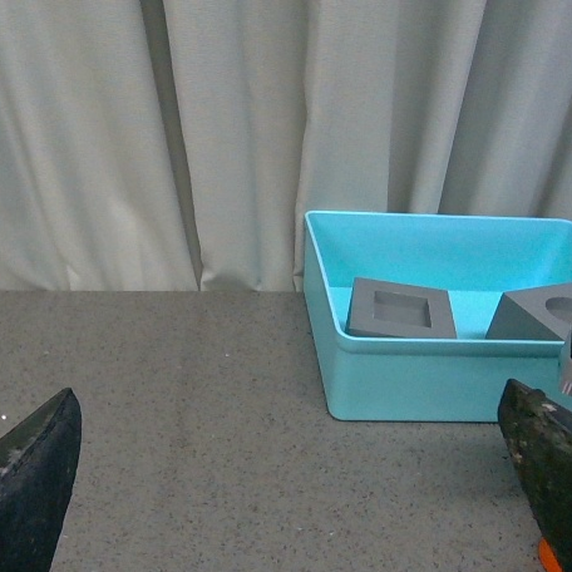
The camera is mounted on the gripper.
Straight-line range from the fingertips to the box located at (438, 375): 0.347m.
With respect to the gripper tips, the lateral displacement of the round-recessed cube located at (551, 315) is 0.278m right.
In the photo, the square-recessed cube located at (402, 310) is found to the right of the gripper.
